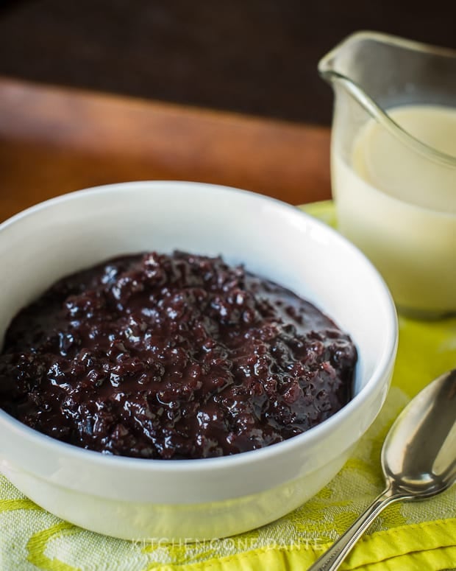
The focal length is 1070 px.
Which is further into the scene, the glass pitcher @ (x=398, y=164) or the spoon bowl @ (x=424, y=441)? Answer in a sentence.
For the glass pitcher @ (x=398, y=164) versus the spoon bowl @ (x=424, y=441), the deeper object is the glass pitcher.
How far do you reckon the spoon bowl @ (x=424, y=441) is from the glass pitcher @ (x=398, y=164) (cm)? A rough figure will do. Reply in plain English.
Straight-line distance, the spoon bowl @ (x=424, y=441) to the glass pitcher @ (x=398, y=164): 10 centimeters.
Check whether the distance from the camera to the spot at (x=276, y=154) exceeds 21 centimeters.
Yes
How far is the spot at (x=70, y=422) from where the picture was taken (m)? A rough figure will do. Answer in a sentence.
The spot at (x=70, y=422) is at a depth of 0.30 meters.
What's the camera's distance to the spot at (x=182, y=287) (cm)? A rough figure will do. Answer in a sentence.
The z-distance from the camera to the spot at (x=182, y=287) is 34 centimeters.
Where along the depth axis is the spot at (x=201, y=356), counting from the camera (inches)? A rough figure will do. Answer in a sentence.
Looking through the camera, the spot at (x=201, y=356) is about 12 inches away.
